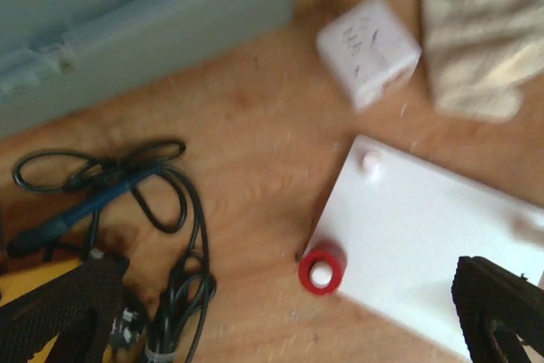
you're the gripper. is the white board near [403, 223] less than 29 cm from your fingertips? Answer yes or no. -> Yes
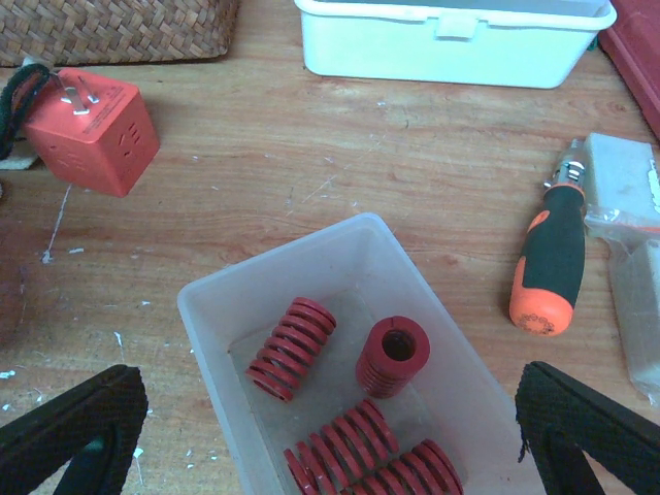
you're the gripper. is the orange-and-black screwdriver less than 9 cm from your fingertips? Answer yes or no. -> No
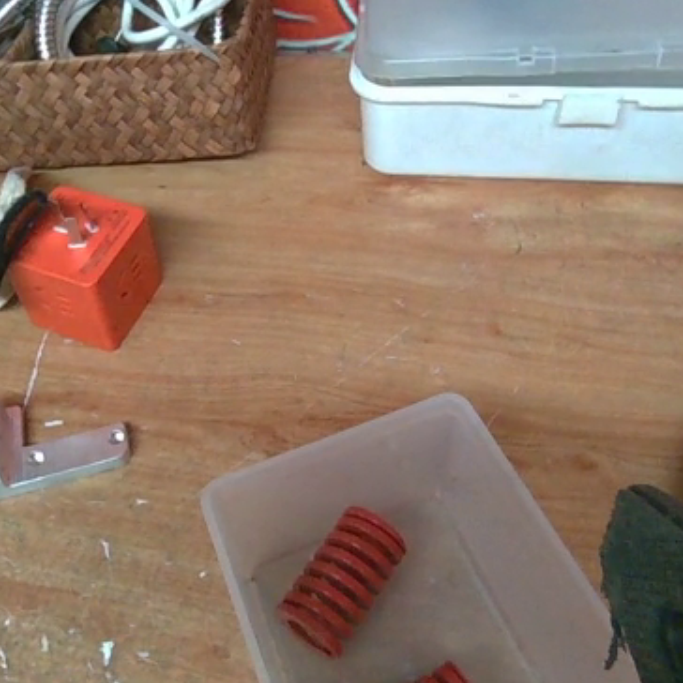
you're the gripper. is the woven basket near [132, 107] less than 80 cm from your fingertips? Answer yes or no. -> Yes
